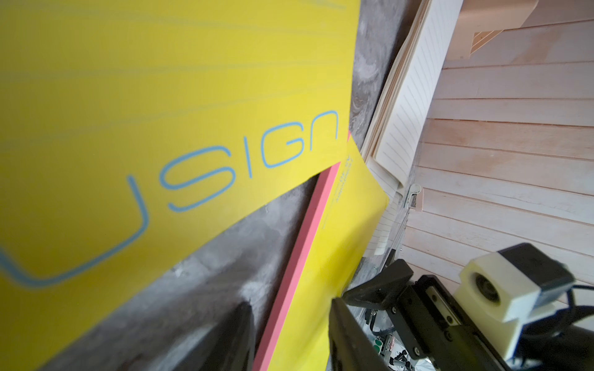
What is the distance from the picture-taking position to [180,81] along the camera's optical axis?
0.044 meters

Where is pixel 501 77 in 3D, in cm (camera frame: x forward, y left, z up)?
(49.8, -50.4, 25.2)

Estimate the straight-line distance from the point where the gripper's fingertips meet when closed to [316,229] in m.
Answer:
0.038

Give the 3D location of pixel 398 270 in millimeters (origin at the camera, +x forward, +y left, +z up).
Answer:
(226, -116, -82)

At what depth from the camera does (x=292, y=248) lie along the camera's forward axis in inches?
4.62

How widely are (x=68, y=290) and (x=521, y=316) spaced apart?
225mm

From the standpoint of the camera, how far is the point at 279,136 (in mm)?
70

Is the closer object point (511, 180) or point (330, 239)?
point (330, 239)

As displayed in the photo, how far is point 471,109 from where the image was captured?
545 mm

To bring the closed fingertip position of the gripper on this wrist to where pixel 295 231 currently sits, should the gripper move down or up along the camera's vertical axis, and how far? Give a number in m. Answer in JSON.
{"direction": "up", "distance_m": 0.029}

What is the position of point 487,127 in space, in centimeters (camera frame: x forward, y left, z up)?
(53.9, -50.9, 15.1)

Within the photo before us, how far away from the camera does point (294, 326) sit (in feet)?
0.464

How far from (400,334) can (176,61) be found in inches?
11.78

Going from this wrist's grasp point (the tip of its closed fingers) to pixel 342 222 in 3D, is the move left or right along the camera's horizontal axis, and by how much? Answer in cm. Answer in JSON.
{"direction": "right", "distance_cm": 3.9}

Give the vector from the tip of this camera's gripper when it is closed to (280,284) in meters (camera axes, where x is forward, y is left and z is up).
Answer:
(0.020, 0.006, 0.001)

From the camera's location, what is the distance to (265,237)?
9.5 cm

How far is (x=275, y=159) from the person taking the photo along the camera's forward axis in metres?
0.072

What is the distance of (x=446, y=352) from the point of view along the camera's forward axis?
0.188 metres

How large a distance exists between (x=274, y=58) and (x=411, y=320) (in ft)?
0.916

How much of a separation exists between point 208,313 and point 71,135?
68 millimetres

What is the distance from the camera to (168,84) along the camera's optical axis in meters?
0.042

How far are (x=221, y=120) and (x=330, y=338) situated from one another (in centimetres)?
9.8

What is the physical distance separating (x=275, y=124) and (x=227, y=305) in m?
0.069

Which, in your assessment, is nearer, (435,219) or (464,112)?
(464,112)

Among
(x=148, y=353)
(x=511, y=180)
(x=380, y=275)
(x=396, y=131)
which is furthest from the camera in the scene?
(x=511, y=180)

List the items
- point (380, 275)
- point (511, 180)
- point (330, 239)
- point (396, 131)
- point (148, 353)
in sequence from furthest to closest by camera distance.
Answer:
1. point (511, 180)
2. point (380, 275)
3. point (396, 131)
4. point (330, 239)
5. point (148, 353)

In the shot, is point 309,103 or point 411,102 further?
point 411,102
